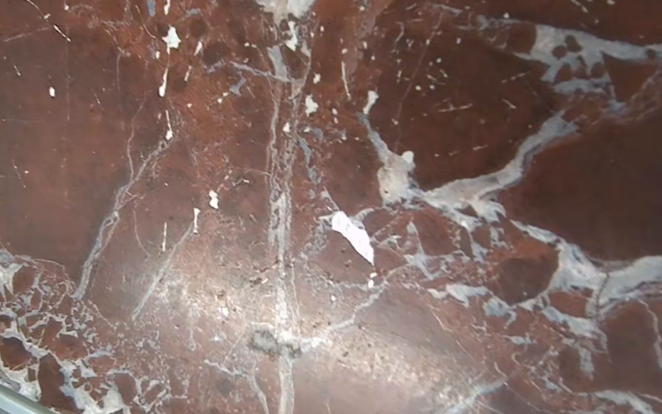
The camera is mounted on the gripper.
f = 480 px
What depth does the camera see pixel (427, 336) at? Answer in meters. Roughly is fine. approximately 0.23 meters
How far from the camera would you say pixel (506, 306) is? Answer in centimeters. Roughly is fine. approximately 22 centimeters
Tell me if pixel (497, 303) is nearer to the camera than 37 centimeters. yes
